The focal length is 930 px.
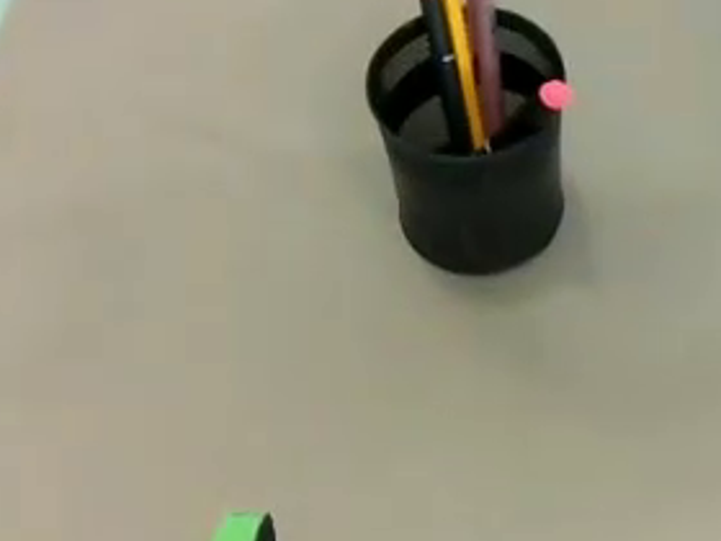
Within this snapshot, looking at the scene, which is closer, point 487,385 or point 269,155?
point 487,385

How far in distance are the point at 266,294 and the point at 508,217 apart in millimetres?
128

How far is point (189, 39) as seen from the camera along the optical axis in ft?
1.81

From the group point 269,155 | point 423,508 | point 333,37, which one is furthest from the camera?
point 333,37

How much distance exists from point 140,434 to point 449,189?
0.617 feet

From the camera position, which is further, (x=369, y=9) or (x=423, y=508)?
(x=369, y=9)

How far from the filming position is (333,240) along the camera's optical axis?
0.47 meters

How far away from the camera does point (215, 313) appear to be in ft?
1.51

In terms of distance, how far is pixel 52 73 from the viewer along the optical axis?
1.839 feet

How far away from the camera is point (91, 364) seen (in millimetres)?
459

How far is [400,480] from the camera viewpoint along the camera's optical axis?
0.40m

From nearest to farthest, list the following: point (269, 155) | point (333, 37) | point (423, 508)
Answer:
point (423, 508) → point (269, 155) → point (333, 37)

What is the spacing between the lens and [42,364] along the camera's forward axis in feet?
1.52

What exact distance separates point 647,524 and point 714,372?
0.256ft

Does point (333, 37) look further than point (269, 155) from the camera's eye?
Yes

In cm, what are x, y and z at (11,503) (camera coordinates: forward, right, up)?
(43.1, -17.4, -11.2)

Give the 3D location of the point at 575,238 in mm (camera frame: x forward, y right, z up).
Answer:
(445, 104, 16)

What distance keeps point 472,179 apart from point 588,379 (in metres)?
0.11

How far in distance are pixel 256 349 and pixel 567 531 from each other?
16.9 cm

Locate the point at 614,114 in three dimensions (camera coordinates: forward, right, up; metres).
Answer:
(0.475, 0.132, 0.082)

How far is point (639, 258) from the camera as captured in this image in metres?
0.43

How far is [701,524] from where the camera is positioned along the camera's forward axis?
0.37m

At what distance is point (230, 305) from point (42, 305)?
107 millimetres
